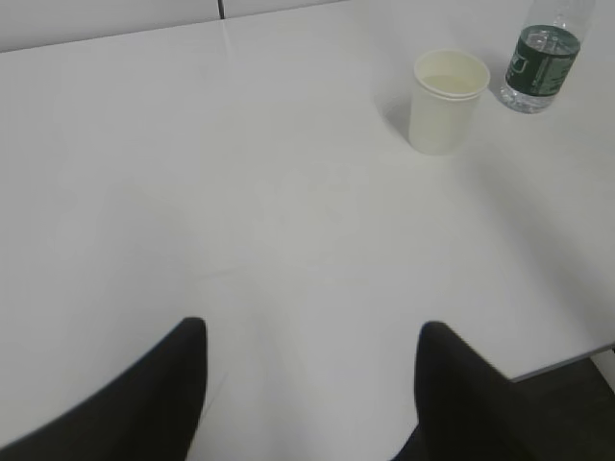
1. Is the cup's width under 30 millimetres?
No.
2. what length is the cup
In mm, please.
105 millimetres.
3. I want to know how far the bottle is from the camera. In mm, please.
484 millimetres.
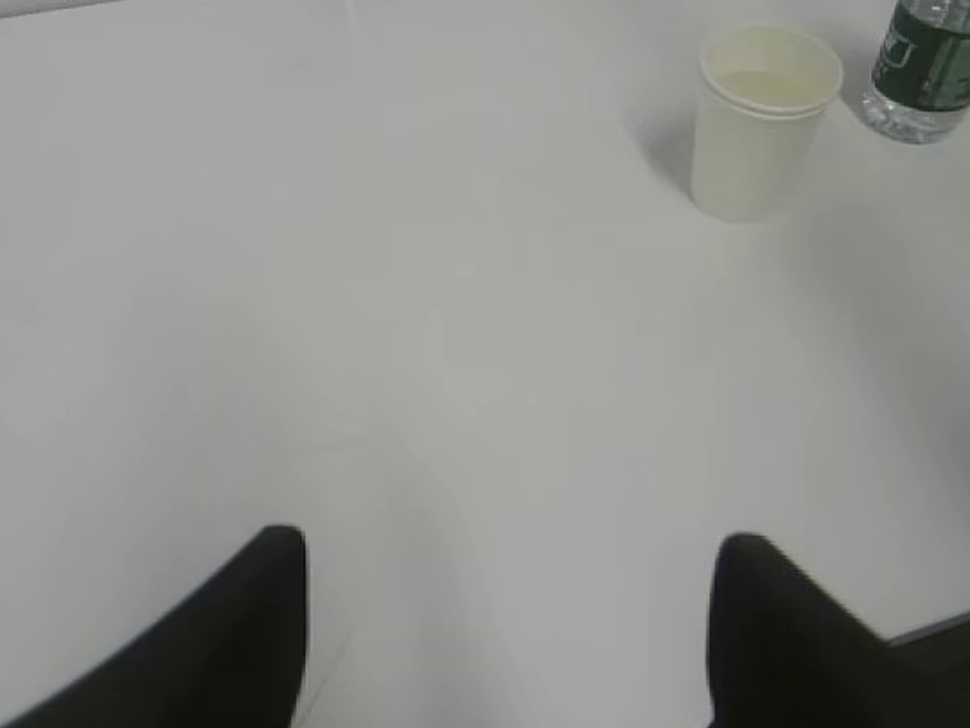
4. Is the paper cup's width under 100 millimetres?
Yes.
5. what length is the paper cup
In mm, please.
101 millimetres.
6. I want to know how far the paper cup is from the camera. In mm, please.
432 millimetres.
